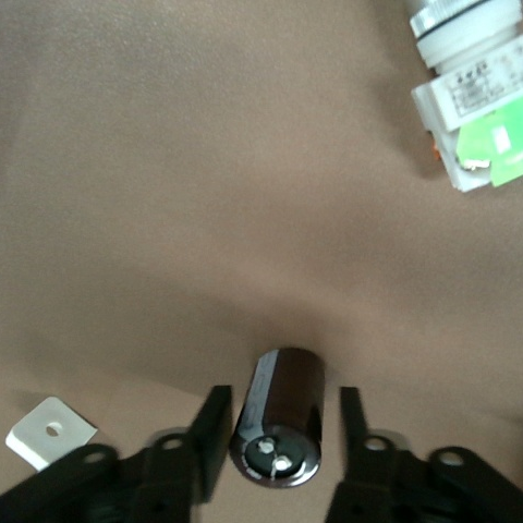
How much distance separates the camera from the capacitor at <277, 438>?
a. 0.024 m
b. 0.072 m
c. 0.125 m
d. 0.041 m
c
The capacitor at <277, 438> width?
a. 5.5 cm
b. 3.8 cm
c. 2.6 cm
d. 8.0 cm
c
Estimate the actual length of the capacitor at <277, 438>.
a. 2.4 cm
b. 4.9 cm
b
